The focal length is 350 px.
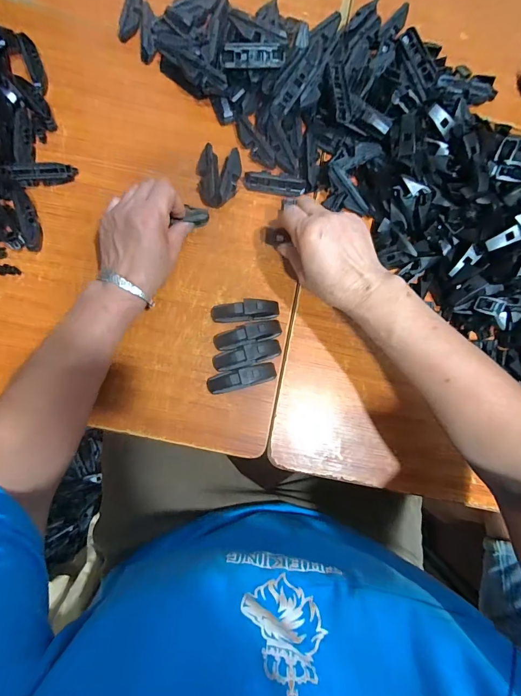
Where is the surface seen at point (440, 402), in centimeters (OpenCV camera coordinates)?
(15.4, 4.8, 30.0)

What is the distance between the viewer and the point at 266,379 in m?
0.384

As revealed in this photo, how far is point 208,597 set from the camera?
23.8 cm

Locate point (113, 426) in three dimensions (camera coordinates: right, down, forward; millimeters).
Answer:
(-161, 86, 370)

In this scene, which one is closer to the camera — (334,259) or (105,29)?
(334,259)

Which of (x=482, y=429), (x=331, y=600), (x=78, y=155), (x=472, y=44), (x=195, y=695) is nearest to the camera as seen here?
(x=195, y=695)

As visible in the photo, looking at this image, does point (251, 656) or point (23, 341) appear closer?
point (251, 656)

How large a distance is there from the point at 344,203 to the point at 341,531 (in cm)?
38.1

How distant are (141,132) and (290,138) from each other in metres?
0.189

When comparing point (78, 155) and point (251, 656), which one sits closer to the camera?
point (251, 656)

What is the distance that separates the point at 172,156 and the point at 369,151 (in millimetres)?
242

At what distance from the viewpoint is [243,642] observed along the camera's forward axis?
0.208 metres

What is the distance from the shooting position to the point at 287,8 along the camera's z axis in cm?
50.6

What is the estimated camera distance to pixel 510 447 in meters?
0.267

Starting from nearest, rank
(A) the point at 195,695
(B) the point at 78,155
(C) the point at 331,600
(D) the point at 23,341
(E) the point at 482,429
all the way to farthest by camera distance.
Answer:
(A) the point at 195,695 → (C) the point at 331,600 → (E) the point at 482,429 → (D) the point at 23,341 → (B) the point at 78,155

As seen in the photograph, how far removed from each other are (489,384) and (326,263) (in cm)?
17.0

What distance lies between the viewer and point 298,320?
414mm

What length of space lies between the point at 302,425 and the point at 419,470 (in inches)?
5.61

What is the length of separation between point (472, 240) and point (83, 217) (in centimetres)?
45.5

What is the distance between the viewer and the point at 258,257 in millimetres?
425

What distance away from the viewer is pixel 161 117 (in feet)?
1.490

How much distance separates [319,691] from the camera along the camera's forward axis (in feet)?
0.611

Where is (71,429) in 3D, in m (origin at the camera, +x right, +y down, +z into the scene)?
(-0.172, 0.075, 0.308)
